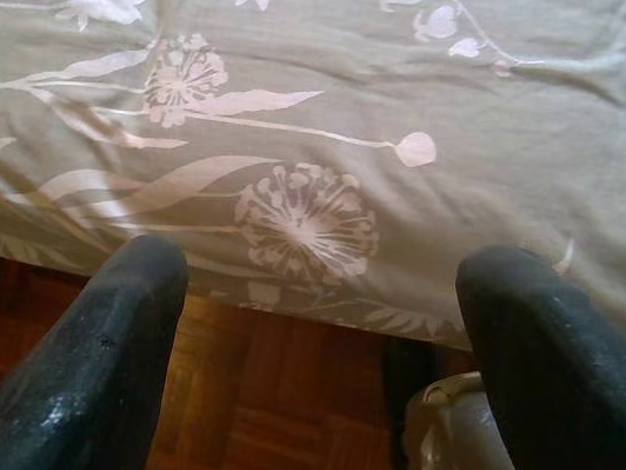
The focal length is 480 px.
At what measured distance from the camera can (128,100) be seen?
0.928 feet

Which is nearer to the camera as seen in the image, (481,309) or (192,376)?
(481,309)

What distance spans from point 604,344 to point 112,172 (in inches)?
11.18

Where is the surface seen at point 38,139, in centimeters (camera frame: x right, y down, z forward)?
(-17.6, -6.1, 29.1)

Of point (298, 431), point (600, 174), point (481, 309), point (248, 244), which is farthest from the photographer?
point (298, 431)

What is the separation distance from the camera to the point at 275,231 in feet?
0.928

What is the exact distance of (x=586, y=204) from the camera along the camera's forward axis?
252 mm

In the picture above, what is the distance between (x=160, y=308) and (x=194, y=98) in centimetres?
22.5

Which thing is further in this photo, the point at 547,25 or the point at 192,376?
the point at 192,376

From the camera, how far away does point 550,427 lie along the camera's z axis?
0.233 ft

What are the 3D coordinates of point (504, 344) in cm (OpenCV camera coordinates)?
(3.4, 1.9, 8.5)

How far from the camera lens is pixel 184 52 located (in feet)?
0.926

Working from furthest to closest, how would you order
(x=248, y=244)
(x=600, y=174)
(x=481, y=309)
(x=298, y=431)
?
(x=298, y=431) → (x=248, y=244) → (x=600, y=174) → (x=481, y=309)

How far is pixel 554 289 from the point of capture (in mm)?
76

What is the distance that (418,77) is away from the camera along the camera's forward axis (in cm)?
26.7

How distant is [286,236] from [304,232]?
0.011 meters

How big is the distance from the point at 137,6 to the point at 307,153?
146 millimetres

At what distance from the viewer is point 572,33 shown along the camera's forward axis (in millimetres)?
261

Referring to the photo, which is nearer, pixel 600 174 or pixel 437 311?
pixel 600 174

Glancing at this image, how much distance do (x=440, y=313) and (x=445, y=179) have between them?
87 mm

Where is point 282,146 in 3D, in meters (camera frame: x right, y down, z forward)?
(-0.018, -0.051, 0.271)

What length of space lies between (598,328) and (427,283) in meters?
0.215

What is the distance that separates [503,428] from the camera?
0.087 meters
